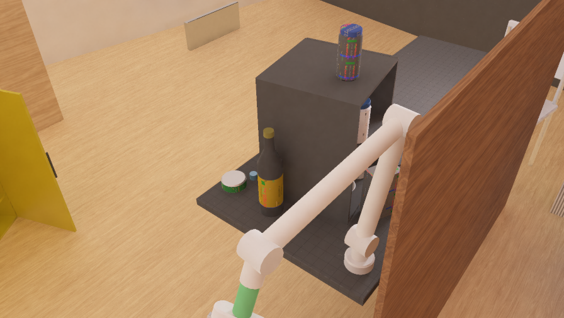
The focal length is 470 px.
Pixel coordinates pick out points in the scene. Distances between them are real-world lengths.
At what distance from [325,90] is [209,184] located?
1.818 meters

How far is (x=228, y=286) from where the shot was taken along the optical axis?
231.6 cm

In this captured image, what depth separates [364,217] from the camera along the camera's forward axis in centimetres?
120.4

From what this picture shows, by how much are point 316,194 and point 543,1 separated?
0.980 metres

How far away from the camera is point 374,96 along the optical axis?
58.65 inches

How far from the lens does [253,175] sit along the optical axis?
1588mm

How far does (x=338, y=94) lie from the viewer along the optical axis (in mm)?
1215

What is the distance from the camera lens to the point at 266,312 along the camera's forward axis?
219.4 cm

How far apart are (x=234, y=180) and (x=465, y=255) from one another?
1.209 metres

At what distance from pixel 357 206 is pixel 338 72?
44.9 cm

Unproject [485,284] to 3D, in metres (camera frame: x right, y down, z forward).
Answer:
(1.004, 0.616, 2.304)

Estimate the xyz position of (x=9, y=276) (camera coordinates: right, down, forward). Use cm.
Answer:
(-139.1, 59.8, 238.1)

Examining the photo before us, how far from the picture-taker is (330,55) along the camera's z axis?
139.8 cm

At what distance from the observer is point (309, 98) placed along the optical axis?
4.051 ft

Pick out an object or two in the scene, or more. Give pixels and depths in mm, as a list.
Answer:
- can (233, 181): 1544 mm
- bottle (270, 177): 1361 mm
- jar (349, 52): 1212 mm

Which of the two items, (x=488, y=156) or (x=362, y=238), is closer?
(x=362, y=238)

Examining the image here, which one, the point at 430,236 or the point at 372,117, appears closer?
the point at 430,236

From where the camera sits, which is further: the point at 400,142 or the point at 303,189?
the point at 303,189
